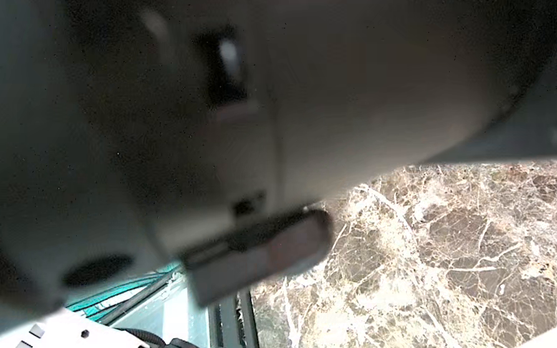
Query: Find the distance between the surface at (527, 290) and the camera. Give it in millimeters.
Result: 329mm
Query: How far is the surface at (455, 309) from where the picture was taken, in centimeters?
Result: 36.0cm
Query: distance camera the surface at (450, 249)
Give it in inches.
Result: 16.1in
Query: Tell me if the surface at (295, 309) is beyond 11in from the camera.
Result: yep
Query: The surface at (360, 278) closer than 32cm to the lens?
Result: nope
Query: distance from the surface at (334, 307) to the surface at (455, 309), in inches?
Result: 5.3in
